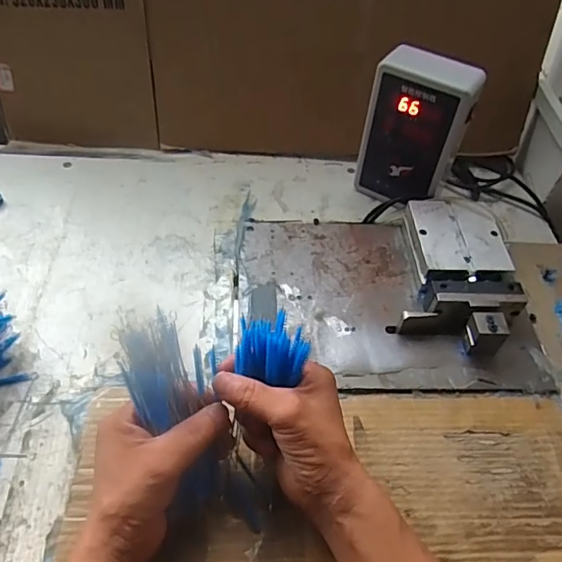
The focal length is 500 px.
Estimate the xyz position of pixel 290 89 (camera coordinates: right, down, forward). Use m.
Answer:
(0.013, -0.271, 0.701)

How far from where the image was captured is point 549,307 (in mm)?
562

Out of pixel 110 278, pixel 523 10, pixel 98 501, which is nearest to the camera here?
pixel 98 501

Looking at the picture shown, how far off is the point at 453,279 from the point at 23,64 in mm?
630

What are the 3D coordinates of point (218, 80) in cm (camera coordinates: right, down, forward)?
(-8.7, -27.9, 68.8)

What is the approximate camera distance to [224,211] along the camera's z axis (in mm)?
639

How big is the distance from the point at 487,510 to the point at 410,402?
10.9 cm

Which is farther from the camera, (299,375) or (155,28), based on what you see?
(155,28)

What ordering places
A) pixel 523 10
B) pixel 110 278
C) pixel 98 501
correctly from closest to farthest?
pixel 98 501 < pixel 110 278 < pixel 523 10

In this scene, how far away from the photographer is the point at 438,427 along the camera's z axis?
46.1 centimetres

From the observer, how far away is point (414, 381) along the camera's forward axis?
1.595ft

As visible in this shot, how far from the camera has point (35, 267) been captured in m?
0.565

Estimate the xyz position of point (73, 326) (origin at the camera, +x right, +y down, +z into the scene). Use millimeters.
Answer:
(-218, 48, 519)

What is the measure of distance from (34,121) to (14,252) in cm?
24.3

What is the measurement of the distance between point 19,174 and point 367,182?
0.468 m

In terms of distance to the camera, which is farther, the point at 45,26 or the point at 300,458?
the point at 45,26

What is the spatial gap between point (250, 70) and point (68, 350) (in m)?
0.442

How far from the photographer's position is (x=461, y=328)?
51.0 cm

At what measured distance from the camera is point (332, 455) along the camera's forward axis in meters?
0.349

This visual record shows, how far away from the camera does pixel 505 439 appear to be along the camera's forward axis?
0.461 meters

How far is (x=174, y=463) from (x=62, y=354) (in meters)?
0.213

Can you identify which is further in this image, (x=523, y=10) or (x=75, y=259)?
(x=523, y=10)

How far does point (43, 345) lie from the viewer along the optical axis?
0.501 m
